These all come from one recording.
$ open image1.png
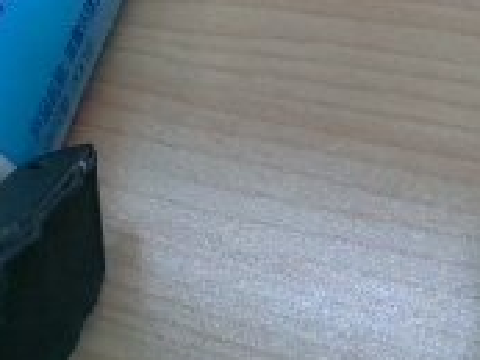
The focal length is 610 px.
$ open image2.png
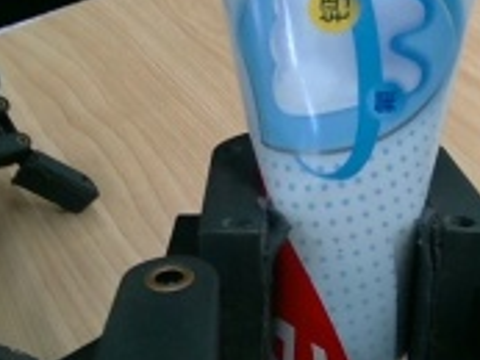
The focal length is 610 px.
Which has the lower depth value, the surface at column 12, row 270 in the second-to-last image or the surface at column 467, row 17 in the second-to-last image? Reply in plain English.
Looks like the surface at column 12, row 270 in the second-to-last image.
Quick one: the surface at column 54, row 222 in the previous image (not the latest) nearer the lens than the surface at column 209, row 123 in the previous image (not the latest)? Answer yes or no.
yes
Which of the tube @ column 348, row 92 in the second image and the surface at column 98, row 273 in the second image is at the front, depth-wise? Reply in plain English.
The tube @ column 348, row 92 in the second image, by the look of it.
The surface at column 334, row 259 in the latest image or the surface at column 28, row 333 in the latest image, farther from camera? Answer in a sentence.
The surface at column 28, row 333 in the latest image is deeper.
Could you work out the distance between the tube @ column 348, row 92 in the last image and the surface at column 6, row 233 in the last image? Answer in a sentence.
The distance is about 29.6 cm.
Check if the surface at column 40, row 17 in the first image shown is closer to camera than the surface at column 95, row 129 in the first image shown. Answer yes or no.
yes
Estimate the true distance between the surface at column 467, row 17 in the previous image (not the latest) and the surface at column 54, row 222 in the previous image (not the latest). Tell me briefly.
9.9 cm or so.
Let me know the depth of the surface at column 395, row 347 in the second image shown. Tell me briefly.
8.3 cm or so.
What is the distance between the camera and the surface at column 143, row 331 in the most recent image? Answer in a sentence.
I'd say 6.3 cm.
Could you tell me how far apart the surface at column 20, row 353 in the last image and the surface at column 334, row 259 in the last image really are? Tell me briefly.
About 22.3 cm, straight-line.
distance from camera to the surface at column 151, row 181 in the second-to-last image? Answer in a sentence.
It's about 11.5 cm away.
